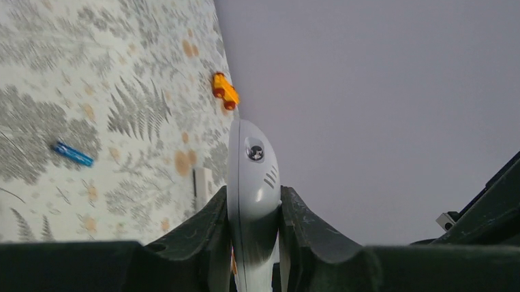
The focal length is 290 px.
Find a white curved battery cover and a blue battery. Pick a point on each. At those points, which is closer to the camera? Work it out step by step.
White curved battery cover: pixel (253, 184), depth ≈ 10.4 cm
Blue battery: pixel (60, 148), depth ≈ 28.9 cm
Compare the depths: 10.4 < 28.9
Answer: white curved battery cover
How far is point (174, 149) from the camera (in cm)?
49.9
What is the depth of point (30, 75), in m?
0.282
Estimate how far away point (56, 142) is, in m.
0.295
